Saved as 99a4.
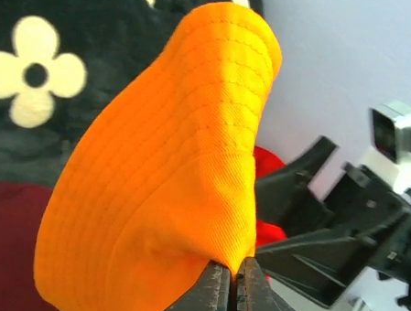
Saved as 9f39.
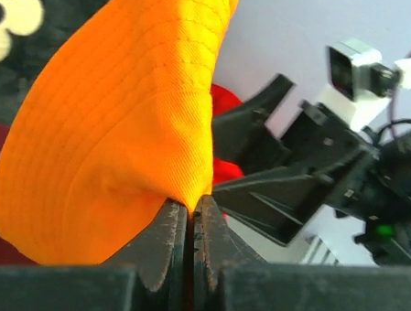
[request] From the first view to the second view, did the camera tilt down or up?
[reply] down
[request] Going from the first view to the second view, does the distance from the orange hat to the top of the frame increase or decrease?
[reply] decrease
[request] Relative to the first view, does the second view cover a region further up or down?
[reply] down
